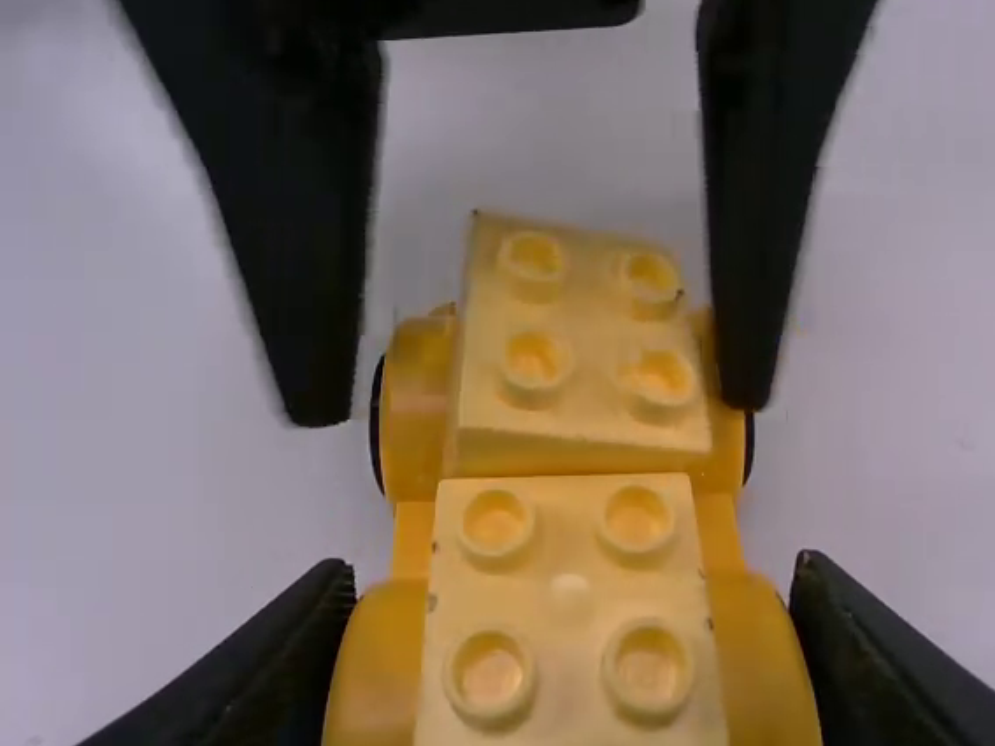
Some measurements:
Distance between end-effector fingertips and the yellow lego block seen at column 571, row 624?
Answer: 23 millimetres
